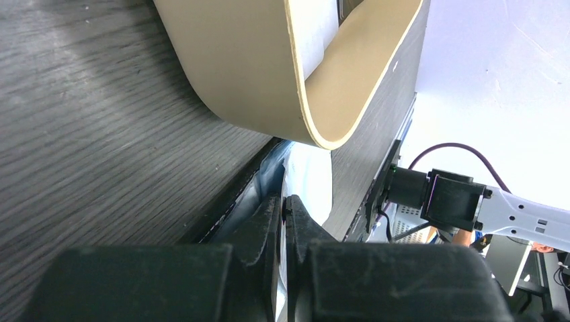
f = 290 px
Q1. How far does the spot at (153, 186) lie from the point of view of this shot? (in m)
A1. That's 0.09 m.

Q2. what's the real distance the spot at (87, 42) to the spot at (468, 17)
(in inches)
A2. Estimated: 27 in.

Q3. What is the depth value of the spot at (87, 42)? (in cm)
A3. 6 cm or so.

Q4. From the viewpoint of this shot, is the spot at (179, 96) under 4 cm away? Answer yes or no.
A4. No

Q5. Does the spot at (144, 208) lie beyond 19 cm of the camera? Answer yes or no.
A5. No

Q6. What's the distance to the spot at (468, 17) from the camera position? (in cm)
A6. Maybe 55 cm.

